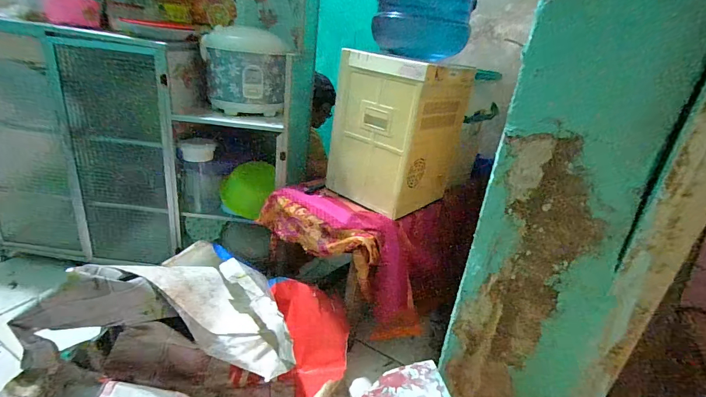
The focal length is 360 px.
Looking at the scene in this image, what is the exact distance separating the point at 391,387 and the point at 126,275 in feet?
2.400

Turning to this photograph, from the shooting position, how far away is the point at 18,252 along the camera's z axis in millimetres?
1274

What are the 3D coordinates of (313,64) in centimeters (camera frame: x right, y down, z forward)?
(-16.0, -53.7, 146.0)

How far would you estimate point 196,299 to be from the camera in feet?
3.094

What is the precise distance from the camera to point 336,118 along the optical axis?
1093mm

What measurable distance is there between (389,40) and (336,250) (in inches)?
23.66

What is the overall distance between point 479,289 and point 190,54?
1092 millimetres

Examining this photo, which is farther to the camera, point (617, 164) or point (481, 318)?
point (481, 318)

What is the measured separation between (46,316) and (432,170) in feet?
3.202

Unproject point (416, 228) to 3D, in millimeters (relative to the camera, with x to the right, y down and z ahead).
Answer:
(190, 89, 1081)

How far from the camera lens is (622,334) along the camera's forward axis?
0.330 meters

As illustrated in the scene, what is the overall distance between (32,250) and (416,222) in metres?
1.382

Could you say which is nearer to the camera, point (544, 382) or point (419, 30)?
point (544, 382)

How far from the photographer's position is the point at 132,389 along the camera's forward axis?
732mm

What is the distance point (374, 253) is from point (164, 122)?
0.741 metres

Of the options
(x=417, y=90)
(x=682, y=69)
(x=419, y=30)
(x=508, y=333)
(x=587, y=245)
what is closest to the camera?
(x=682, y=69)

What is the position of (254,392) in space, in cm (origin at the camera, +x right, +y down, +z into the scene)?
(-27.6, 54.1, 101.5)

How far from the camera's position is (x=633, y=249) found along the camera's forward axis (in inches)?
12.00

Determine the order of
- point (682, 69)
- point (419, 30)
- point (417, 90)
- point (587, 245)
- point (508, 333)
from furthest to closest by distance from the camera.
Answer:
1. point (419, 30)
2. point (417, 90)
3. point (508, 333)
4. point (587, 245)
5. point (682, 69)

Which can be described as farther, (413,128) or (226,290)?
(226,290)

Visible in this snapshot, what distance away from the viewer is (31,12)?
1.068m

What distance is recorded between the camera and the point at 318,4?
137.0cm

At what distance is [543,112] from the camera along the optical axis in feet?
1.010
